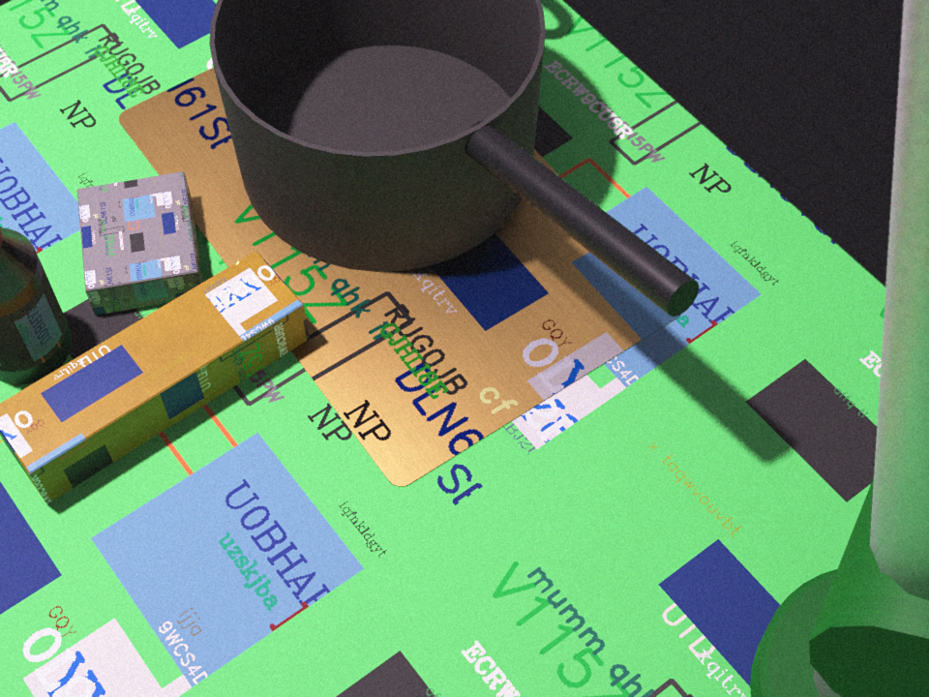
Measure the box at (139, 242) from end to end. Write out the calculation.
Real size ~ 6.9 cm
Opposite edges: (83, 252), (195, 234)
Size in pixels = sqrt((195 - 83)**2 + (252 - 234)**2) = 113 px
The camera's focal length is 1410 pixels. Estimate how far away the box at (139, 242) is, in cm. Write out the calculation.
Depth = focal length * real size / size in pixels = 1410 * 6.9 / 113 = 86.1 cm
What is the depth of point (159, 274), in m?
0.849
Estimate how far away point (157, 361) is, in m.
0.803
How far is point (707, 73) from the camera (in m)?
2.182
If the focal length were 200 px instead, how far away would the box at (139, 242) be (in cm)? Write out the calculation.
Depth = focal length * real size / size in pixels = 200 * 6.9 / 113 = 12.2 cm
